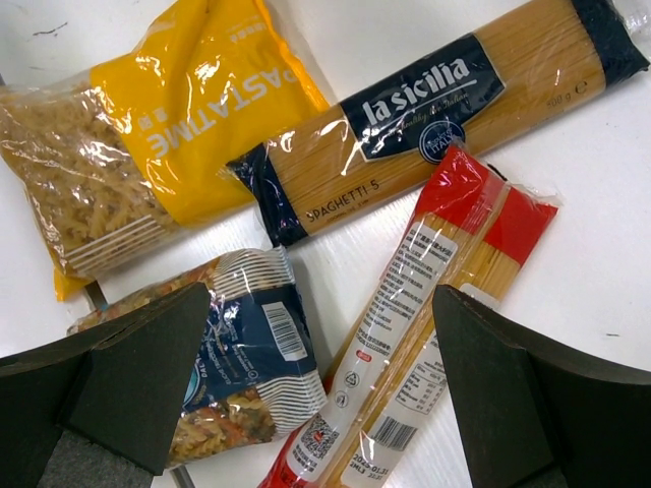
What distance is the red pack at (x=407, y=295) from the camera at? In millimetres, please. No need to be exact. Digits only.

267

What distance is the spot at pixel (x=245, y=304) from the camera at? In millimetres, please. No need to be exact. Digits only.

262

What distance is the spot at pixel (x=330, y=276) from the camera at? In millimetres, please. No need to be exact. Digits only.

313

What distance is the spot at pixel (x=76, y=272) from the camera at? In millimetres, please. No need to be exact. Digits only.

328

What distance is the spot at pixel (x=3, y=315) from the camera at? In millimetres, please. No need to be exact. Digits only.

378

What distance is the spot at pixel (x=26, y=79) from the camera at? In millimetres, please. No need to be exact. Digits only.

389

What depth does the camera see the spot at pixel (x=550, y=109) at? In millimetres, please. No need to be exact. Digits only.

269

